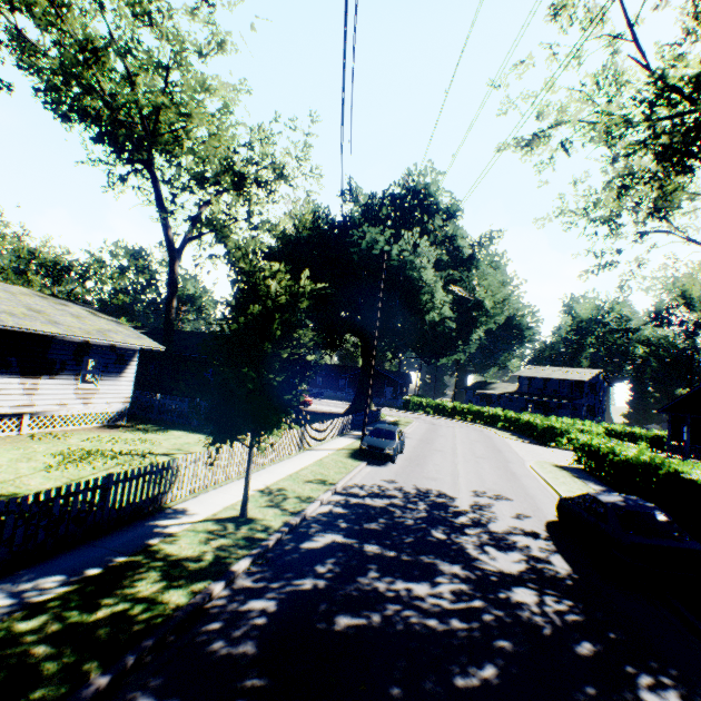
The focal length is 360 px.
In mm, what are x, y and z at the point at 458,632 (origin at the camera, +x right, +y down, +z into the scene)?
(1876, 4860, 6153)

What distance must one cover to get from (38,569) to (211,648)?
3.75m

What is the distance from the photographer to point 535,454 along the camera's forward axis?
88.6 feet

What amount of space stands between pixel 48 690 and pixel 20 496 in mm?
7341

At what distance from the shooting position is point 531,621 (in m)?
6.70

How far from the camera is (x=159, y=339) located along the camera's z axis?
3018cm

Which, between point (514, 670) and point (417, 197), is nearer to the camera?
point (514, 670)

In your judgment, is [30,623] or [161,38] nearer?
[30,623]

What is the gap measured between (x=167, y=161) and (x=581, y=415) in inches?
2420

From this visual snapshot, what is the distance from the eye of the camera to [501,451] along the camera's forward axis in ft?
87.9

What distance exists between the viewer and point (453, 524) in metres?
11.1

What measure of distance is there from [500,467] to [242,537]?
55.3ft

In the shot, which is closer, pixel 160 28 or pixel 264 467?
pixel 264 467

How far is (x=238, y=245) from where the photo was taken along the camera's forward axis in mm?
9196

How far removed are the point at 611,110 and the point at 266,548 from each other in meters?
20.5

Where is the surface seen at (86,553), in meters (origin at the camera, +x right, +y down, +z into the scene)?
(-5.19, 3.99, 7.04)

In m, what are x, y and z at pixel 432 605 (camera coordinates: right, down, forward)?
(1.57, 4.88, 6.83)

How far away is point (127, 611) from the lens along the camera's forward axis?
5.60 meters

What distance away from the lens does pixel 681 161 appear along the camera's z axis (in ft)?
45.9

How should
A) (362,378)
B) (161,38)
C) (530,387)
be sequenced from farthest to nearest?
1. (530,387)
2. (362,378)
3. (161,38)

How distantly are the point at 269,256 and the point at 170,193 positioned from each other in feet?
36.1

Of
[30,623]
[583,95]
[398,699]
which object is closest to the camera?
[398,699]

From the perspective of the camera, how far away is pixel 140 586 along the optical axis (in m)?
6.22
